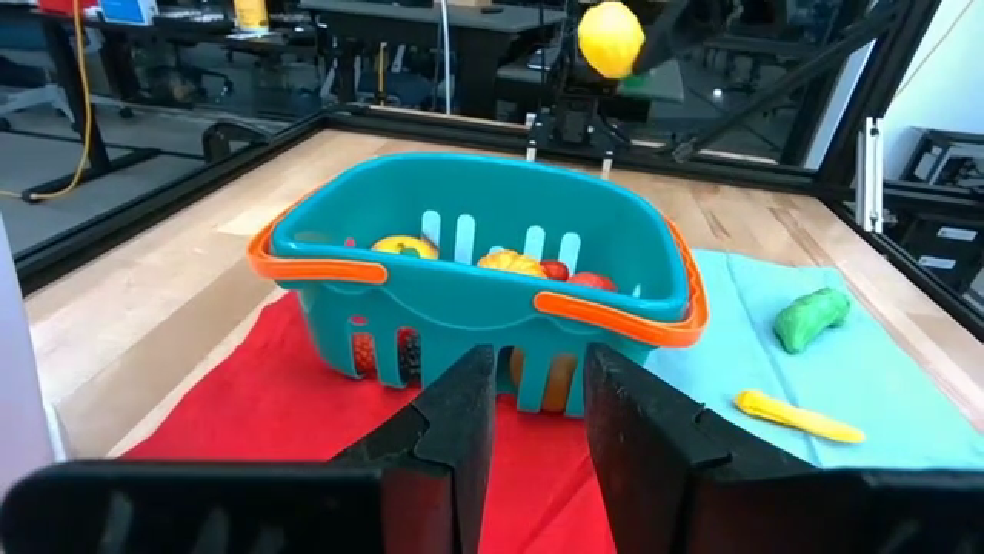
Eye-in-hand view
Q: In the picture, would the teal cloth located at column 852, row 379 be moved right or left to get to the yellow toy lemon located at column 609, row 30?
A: left
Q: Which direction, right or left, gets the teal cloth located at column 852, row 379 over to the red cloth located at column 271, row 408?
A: left
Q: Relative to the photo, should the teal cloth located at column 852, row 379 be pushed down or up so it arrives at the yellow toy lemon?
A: up
